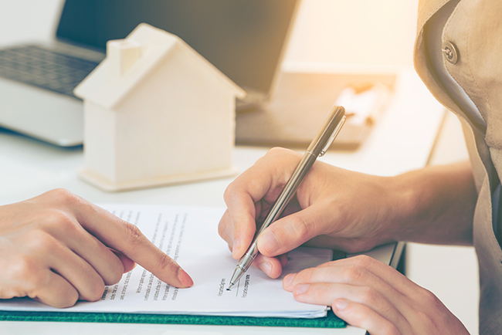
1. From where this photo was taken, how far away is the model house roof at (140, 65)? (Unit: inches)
23.1 inches
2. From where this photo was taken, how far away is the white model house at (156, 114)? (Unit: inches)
23.3 inches
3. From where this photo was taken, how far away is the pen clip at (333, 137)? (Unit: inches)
20.4 inches
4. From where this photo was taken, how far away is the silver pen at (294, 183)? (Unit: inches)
19.7 inches
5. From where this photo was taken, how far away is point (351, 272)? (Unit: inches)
17.8 inches
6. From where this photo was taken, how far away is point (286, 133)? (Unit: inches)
27.8 inches
